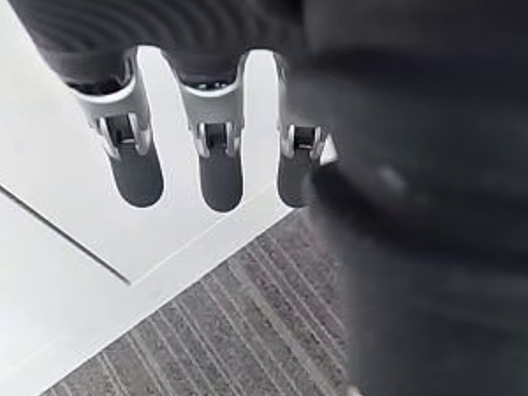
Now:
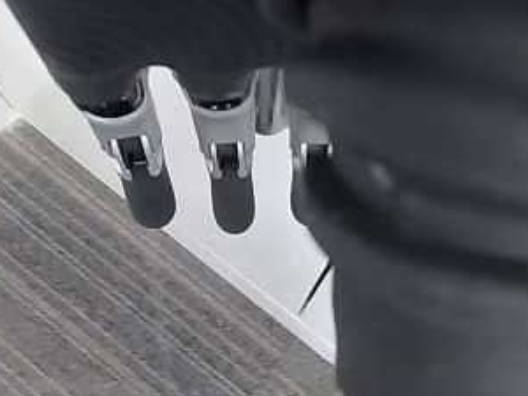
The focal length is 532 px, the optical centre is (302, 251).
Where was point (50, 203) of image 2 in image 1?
hidden
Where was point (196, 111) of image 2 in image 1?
moved
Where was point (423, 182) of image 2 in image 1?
on the gripper
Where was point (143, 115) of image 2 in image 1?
moved
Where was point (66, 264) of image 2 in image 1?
hidden
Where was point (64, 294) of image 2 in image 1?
hidden
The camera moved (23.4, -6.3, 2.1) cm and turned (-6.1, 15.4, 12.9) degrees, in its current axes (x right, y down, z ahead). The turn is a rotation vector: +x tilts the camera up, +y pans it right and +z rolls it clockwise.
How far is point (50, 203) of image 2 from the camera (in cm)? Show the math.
Same point in image 1: hidden, so can't triangulate
Depth ≈ 61.1 cm
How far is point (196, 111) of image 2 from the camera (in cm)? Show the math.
Same point in image 1: it moved, so can't triangulate
Depth ≈ 15.6 cm
